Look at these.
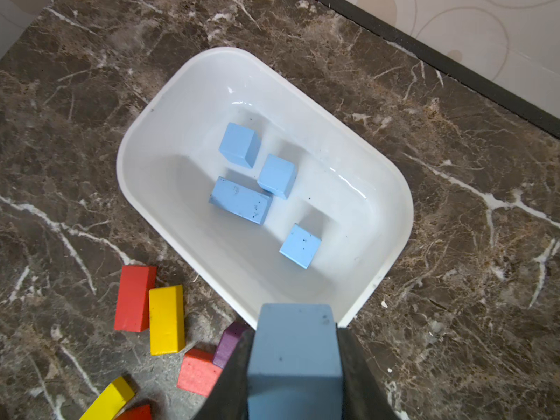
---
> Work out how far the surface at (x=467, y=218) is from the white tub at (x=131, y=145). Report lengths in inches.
Approximately 13.3 inches.
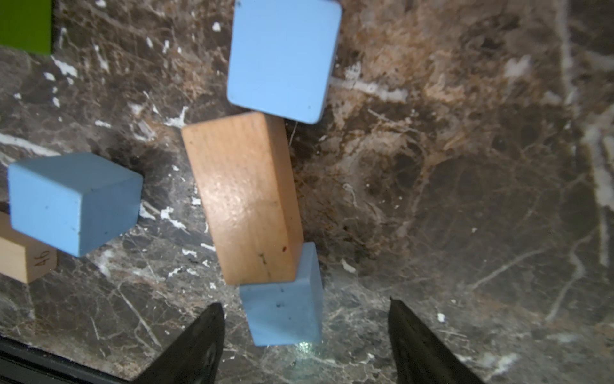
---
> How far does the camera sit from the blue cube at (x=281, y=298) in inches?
3.4 inches, roughly.
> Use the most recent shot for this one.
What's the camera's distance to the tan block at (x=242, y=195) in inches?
3.0 inches or so.
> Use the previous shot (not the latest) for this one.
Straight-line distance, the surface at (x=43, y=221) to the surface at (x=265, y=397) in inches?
roughly 13.9 inches
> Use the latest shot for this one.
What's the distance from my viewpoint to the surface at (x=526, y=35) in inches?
3.1 inches, roughly.
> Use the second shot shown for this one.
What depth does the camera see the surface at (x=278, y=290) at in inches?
I'd estimate 3.4 inches.
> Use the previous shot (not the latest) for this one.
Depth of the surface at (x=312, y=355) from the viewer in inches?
Its depth is about 3.0 inches.
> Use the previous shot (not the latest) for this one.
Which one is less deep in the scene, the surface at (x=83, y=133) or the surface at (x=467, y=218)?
The surface at (x=467, y=218), by the look of it.
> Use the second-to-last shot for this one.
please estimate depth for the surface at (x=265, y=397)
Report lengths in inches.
2.9 inches or so.
